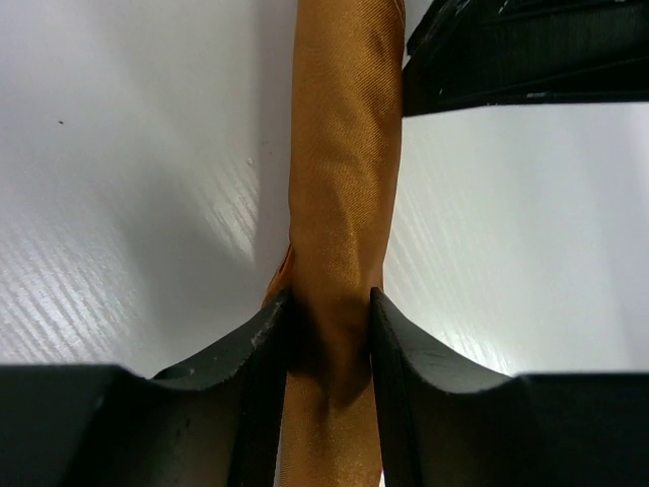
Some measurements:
Input: Estimate depth: the surface at 232,193. I need it in centimetres. Digits only.
Output: 14.0
Input: Which of the two, the surface at 112,250 or the surface at 438,315, is further from the camera?
Output: surface at 438,315
Input: camera to the surface at 634,144 distance pls
I need it in centimetres. Digits only.
Output: 23.5
Input: What distance is there between the surface at 438,315 and the surface at 634,144 in centimetres? Digits only.
Output: 16.8
Input: What's the camera's distance to the surface at 534,316 in centimetres? Digits only.
Output: 21.6
